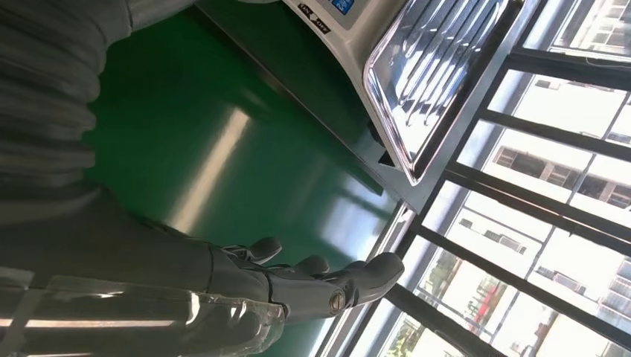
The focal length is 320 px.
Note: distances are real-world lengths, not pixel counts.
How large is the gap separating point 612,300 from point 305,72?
237.1cm

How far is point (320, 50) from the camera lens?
30.9 centimetres

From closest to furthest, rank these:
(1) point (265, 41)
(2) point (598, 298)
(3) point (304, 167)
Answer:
(1) point (265, 41) < (3) point (304, 167) < (2) point (598, 298)

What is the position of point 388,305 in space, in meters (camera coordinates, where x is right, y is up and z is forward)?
(0.580, -0.957, 2.492)

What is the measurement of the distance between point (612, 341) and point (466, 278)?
772 mm

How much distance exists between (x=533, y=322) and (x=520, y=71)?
1.79m

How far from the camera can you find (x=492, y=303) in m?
2.10

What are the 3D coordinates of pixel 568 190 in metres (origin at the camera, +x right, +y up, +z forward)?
(1.652, -0.047, 2.064)

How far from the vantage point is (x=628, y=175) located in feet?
6.28

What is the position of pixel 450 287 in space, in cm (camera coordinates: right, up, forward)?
(96.8, -74.5, 226.7)

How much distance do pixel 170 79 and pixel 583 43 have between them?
10.123 ft

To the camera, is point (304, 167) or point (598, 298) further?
point (598, 298)

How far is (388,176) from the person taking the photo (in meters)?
0.55

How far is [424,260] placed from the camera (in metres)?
2.43

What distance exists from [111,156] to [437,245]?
246.8cm

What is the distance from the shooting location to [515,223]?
2161 millimetres

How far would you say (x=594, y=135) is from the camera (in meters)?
2.06

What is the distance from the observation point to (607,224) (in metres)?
1.88

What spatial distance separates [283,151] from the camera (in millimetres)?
356

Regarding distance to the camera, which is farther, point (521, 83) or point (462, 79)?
point (521, 83)

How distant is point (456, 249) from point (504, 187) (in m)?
0.55

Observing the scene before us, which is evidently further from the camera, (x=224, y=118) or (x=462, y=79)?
(x=462, y=79)

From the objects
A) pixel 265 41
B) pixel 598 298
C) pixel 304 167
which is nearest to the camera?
pixel 265 41
